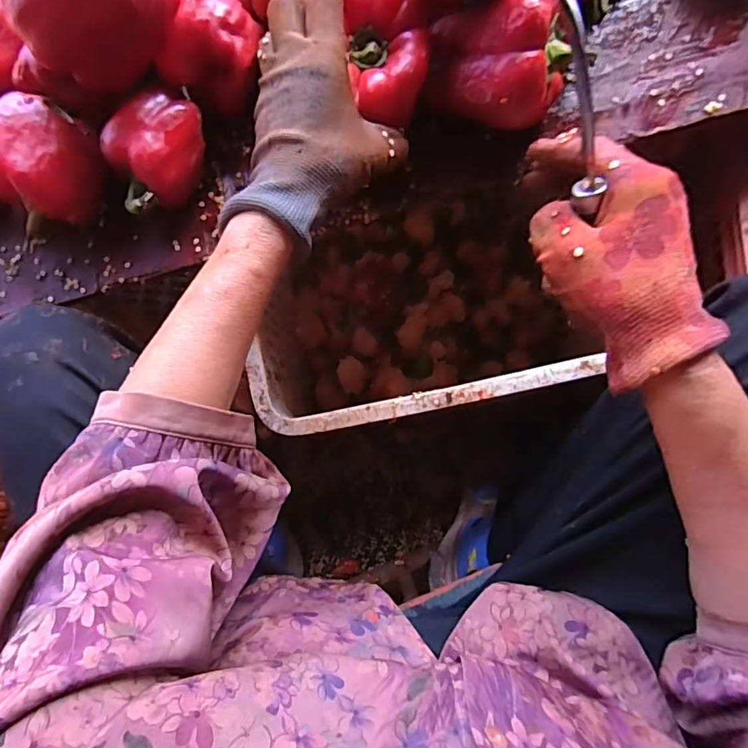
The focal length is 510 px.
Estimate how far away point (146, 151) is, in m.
0.35
